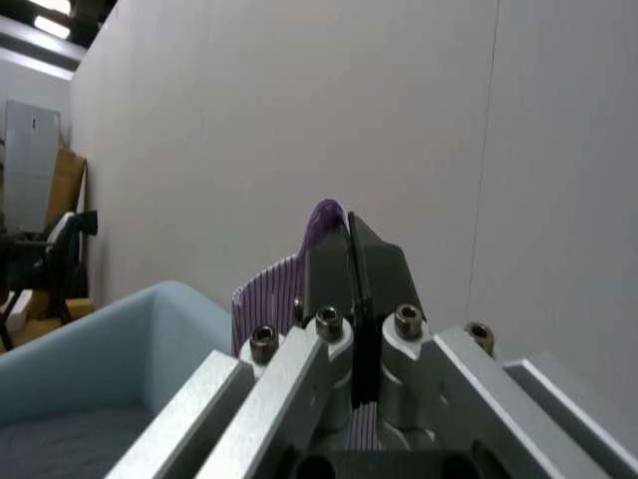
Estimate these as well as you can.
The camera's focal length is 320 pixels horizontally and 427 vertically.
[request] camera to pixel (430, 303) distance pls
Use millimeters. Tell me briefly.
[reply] Depth: 605 millimeters.
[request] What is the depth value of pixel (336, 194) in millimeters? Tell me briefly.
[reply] 768 millimeters from the camera.
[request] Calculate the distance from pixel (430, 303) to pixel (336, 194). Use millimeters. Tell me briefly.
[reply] About 288 millimeters apart.
